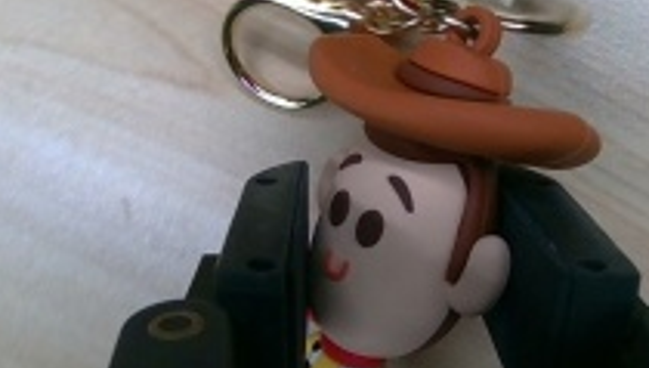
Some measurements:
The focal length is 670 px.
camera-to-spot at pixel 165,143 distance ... 130 mm
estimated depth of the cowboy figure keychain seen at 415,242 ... 85 mm
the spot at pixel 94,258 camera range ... 134 mm
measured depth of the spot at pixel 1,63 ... 133 mm
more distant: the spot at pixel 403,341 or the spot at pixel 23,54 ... the spot at pixel 23,54
